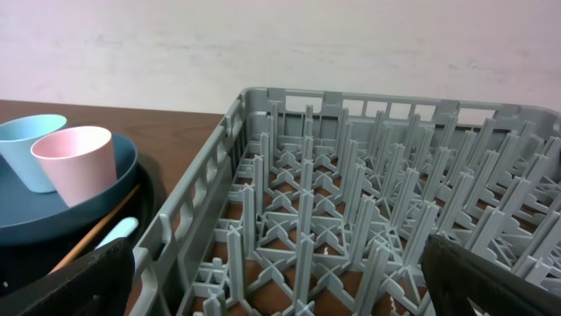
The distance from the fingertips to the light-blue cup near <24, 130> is 416 millimeters.
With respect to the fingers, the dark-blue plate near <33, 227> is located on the left.
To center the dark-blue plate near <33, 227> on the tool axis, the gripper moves 235 millimeters left and 102 millimeters down.
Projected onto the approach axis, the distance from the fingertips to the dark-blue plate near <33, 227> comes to 143 millimeters.
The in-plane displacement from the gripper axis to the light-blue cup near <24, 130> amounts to 321 millimeters left and 45 millimeters down.
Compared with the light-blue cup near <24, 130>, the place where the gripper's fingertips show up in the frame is lower.
